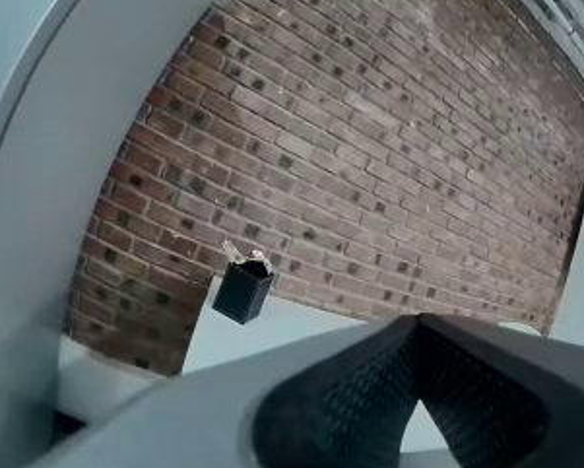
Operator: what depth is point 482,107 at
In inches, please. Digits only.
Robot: 39.4
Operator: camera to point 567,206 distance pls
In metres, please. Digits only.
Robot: 1.202
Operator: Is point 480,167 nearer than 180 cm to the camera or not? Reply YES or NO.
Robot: YES
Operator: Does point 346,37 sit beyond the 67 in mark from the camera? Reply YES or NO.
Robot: NO
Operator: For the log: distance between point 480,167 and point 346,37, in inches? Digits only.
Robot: 31.0
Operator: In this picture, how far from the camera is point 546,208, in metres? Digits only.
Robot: 1.166
